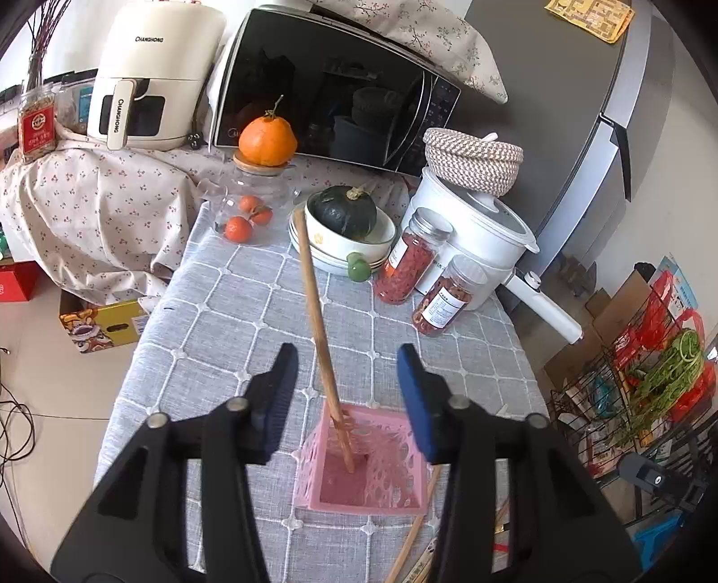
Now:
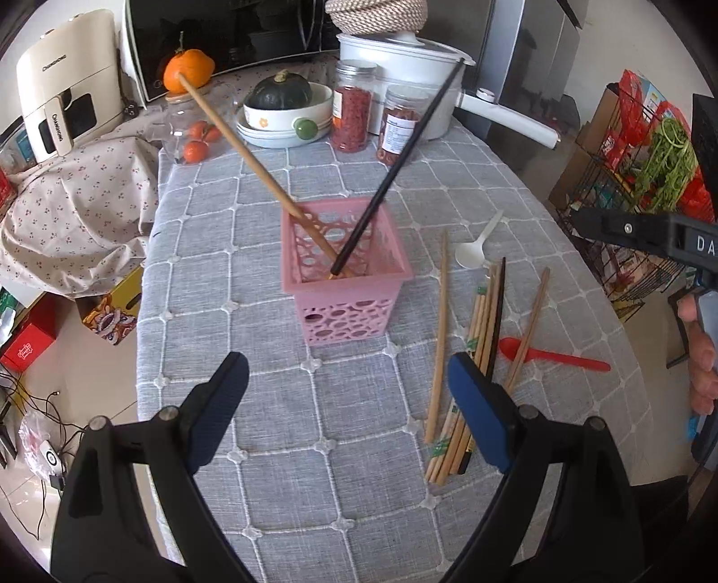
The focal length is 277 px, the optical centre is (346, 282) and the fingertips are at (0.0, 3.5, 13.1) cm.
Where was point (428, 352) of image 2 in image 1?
[400, 535]
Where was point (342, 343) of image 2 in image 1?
[326, 512]
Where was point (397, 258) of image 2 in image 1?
[417, 488]
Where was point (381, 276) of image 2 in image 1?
[396, 505]
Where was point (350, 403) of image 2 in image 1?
[318, 562]
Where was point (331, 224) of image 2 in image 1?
[363, 426]
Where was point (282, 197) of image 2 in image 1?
[330, 389]
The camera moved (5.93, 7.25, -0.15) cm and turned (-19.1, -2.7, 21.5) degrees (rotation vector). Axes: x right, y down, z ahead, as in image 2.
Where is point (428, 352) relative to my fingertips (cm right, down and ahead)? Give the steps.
Match in image 1: (400, 535)
Lens distortion: too large to triangulate
Depth by eye ≈ 23.5 cm
Right of the camera ≈ 7.4 cm
Down from the camera ≈ 6.3 cm
From the fingertips = (right, down, depth) - fingertips = (7.4, 6.3, 23.5) - (0.0, 3.5, 13.1) = (7.4, 2.8, 10.4) cm
Between the fingers? no
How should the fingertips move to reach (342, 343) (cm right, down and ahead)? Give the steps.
Match in image 1: (326, 512)
Lens distortion: too large to triangulate
Depth by eye ≈ 23.7 cm
Right of the camera = (x - centre x) × depth / focal length = (342 - 346) × 23.7 / 277 = -0.3 cm
Down from the camera = (y - centre y) × depth / focal length = (343 - 282) × 23.7 / 277 = 5.2 cm
From the fingertips = (right, down, depth) - fingertips = (-0.3, 5.2, 23.7) - (0.0, 3.5, 13.1) = (-0.3, 1.7, 10.6) cm
Between the fingers? no
